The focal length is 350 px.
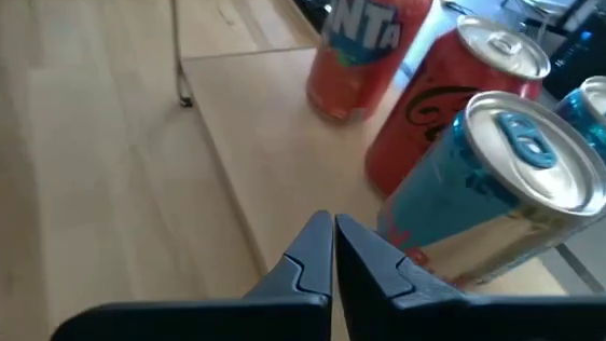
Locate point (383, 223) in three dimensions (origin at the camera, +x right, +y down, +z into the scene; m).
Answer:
(0.041, 0.027, 0.177)

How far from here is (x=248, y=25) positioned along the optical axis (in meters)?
0.436

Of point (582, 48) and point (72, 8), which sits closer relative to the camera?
point (72, 8)

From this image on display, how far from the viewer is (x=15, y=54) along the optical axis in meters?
0.316

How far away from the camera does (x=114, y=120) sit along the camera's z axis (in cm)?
30.1

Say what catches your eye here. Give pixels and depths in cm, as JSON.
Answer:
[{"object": "orange can", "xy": [371, 41], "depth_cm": 23.1}, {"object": "red can", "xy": [452, 92], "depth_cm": 18.3}]

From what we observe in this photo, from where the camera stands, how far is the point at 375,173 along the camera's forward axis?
0.843 ft

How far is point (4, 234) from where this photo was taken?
0.741ft

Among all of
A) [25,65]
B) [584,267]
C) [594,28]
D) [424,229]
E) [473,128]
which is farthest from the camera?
[594,28]

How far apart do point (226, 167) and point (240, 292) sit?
0.087 m

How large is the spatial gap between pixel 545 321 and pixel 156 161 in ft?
0.953

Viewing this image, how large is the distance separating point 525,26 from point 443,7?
2.468ft

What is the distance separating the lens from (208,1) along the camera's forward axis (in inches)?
17.61

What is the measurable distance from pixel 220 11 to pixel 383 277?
45.2cm

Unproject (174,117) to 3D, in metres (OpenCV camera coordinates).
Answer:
(-0.117, -0.049, 0.318)

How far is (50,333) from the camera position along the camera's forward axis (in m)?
0.201

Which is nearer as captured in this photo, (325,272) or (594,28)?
(325,272)

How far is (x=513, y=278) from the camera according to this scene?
25.0 cm
